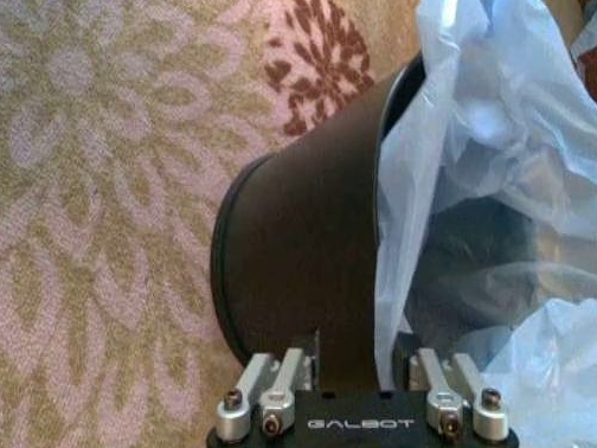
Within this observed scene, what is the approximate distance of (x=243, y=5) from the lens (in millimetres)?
511

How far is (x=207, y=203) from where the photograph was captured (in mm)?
451

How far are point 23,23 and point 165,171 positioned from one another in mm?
156

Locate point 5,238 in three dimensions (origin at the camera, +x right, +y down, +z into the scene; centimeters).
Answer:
(-25.0, 0.9, 34.8)

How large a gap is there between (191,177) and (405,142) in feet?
0.918

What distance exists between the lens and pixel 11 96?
1.186ft

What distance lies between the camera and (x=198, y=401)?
0.417 metres

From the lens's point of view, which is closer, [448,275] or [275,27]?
[448,275]

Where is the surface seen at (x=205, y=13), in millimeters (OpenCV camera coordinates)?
(-113, -193, 478)

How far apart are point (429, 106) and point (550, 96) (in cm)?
14.7

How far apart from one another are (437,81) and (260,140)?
302mm

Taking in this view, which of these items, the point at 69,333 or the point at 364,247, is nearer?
the point at 364,247

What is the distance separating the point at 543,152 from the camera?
310 mm

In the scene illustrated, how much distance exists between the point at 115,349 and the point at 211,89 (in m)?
0.240

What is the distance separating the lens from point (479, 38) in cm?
28.8

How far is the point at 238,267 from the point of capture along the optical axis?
39.3cm

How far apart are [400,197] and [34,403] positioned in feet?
1.097

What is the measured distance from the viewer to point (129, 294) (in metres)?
0.395

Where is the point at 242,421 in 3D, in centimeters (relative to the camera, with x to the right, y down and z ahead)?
(-1.7, 4.6, 12.1)

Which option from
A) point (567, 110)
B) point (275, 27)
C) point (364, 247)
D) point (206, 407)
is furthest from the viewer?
point (275, 27)

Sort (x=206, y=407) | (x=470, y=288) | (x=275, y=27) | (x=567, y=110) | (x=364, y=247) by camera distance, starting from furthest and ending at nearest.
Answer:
(x=275, y=27)
(x=206, y=407)
(x=470, y=288)
(x=567, y=110)
(x=364, y=247)

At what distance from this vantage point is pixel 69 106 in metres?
0.385

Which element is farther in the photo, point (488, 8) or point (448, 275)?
point (448, 275)
